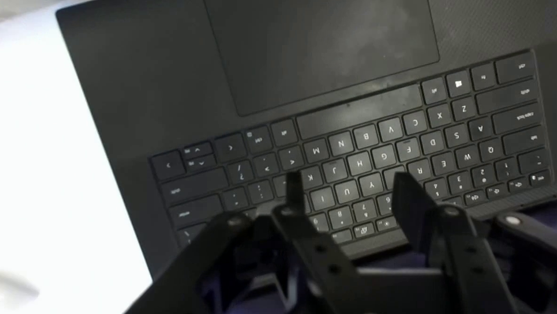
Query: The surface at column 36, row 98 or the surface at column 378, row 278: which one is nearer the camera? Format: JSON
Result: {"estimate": "surface at column 378, row 278"}
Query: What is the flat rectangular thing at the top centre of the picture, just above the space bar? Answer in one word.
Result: Touchpad
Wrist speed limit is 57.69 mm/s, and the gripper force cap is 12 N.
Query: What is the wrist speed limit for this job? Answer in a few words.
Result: 57.69 mm/s
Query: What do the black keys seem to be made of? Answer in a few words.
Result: They look like plastic.
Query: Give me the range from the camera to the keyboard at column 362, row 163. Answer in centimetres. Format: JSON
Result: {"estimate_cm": 25.0}
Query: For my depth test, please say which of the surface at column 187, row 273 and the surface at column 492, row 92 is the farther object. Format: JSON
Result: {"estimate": "surface at column 492, row 92"}
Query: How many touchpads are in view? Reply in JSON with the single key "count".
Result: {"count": 1}
